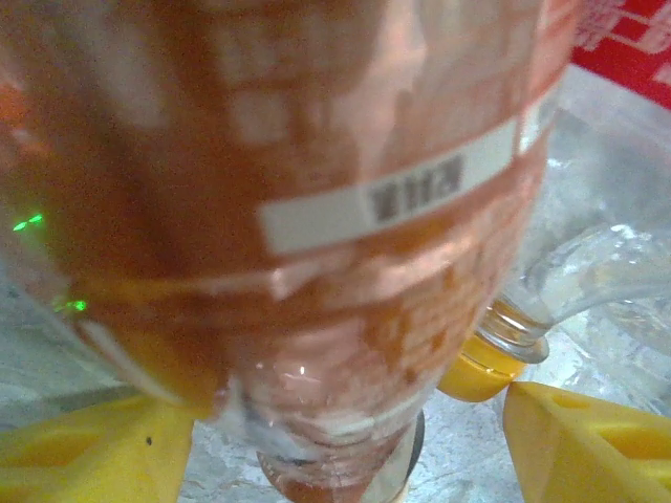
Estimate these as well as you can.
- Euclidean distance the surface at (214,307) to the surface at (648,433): 7.3 centimeters
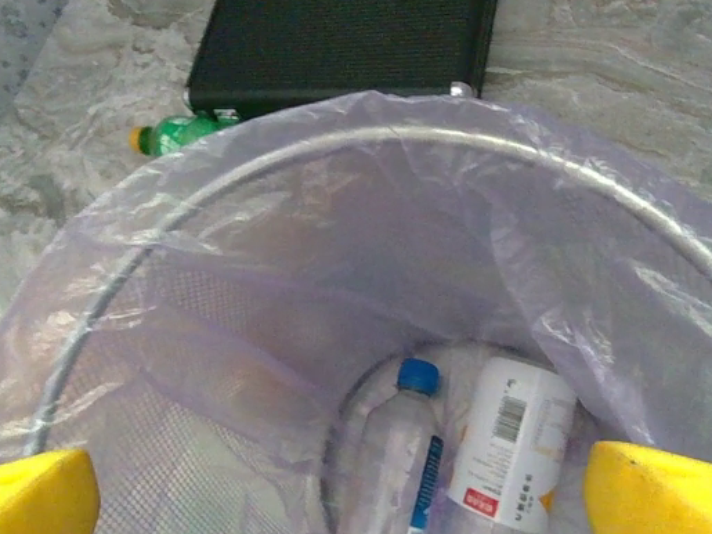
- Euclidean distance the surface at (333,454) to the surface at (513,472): 14.7 centimeters
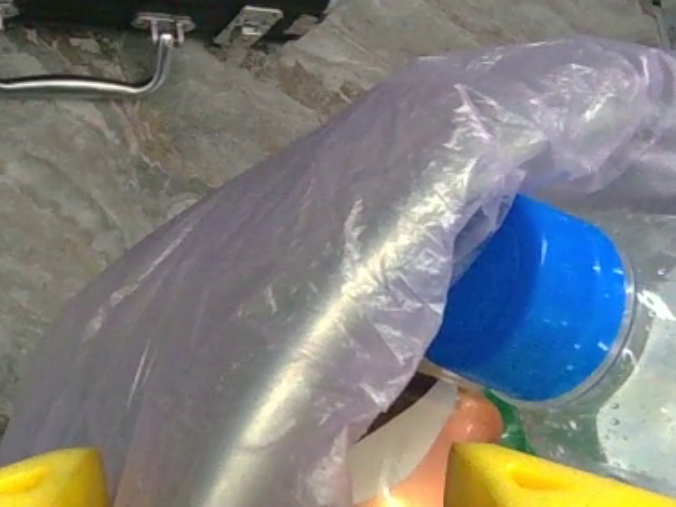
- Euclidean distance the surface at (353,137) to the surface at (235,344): 3.4 centimeters
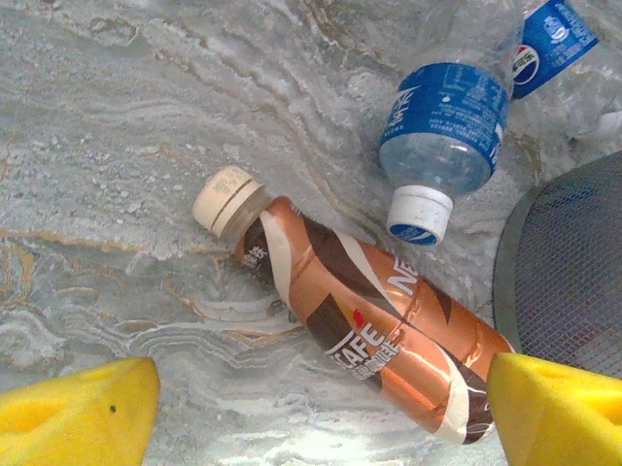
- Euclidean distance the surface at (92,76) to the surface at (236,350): 15.2 centimeters
